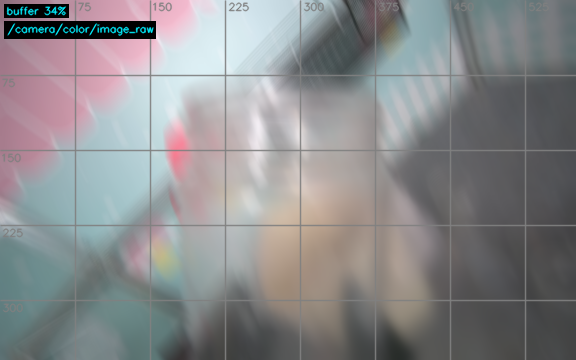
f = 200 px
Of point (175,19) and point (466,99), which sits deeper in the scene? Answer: Point (466,99)
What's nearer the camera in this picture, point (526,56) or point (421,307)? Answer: Point (421,307)
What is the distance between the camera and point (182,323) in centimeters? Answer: Approx. 60.7 cm
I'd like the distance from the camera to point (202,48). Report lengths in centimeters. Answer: Approx. 48.3 cm
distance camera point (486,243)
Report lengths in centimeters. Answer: Approx. 36.9 cm
